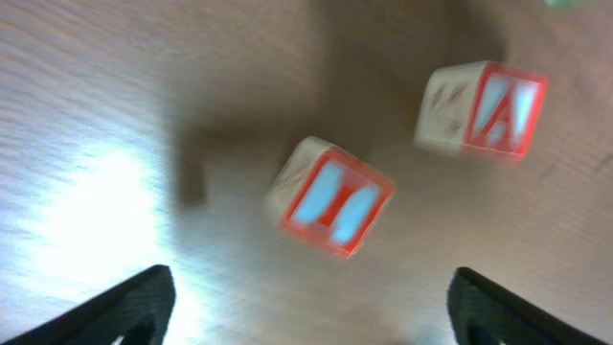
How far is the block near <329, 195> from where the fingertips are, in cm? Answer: approx 2.8 centimetres
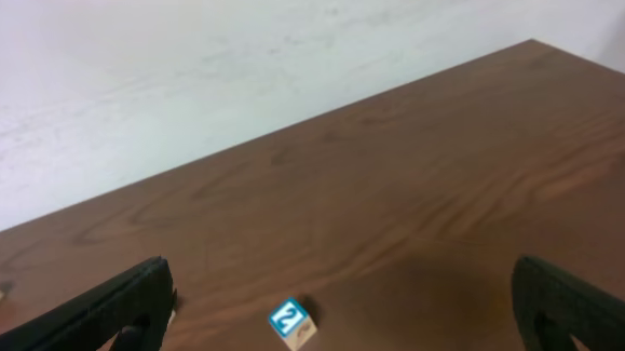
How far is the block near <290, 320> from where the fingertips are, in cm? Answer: approx 25.9 centimetres
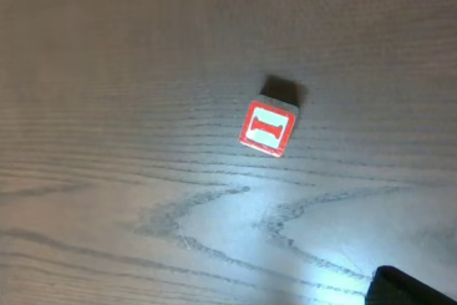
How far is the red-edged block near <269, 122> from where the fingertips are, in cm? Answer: approx 17.7 centimetres
